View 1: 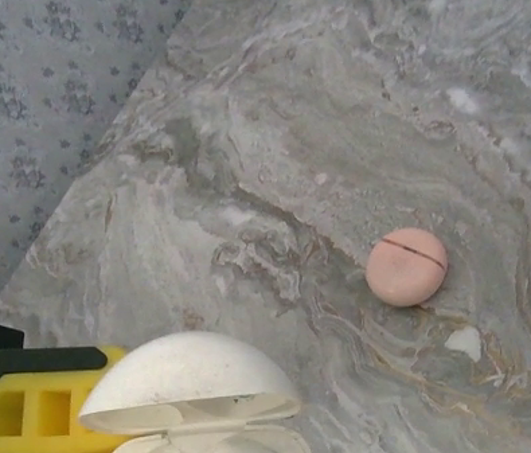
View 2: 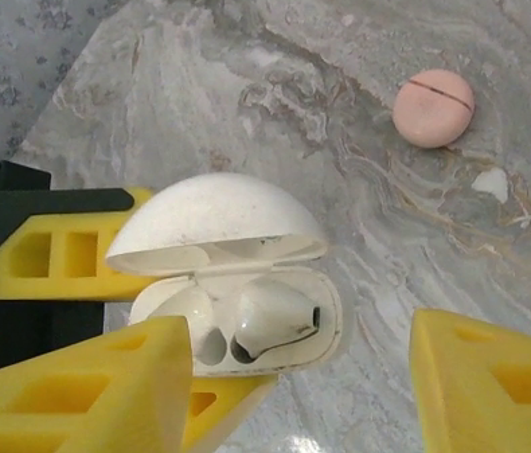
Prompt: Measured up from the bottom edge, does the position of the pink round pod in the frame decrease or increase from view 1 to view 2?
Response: increase

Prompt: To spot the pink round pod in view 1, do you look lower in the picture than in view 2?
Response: yes

